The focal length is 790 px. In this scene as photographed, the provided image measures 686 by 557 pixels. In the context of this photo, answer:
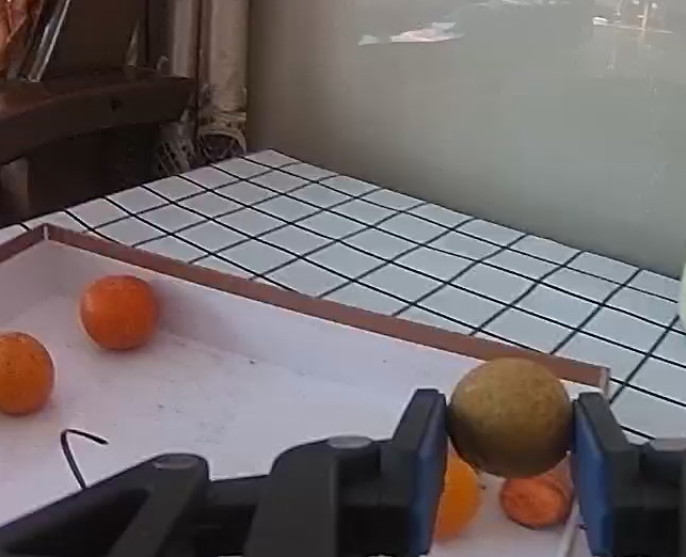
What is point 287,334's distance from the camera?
408 millimetres

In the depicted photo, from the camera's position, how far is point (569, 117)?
0.602 meters

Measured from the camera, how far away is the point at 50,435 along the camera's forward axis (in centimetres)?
35.5

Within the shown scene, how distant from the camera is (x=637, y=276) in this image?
1.797ft

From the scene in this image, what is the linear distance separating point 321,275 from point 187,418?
182 millimetres

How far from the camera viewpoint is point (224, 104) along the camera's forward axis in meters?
0.794

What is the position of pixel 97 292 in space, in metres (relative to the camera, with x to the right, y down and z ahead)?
(-0.133, 0.009, 0.415)

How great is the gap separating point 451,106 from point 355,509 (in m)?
0.609

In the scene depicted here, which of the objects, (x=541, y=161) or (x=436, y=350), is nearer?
(x=436, y=350)

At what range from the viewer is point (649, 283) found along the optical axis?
53.8 cm

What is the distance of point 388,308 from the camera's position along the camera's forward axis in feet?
1.618

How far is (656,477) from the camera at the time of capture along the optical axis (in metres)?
0.094

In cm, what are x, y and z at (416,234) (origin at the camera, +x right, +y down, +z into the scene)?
(5.5, -3.3, 60.0)

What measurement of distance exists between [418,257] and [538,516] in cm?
28.1

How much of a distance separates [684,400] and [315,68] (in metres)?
0.495

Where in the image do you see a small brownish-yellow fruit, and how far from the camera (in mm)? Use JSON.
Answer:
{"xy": [509, 419], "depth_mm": 134}

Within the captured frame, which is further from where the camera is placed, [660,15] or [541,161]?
[541,161]
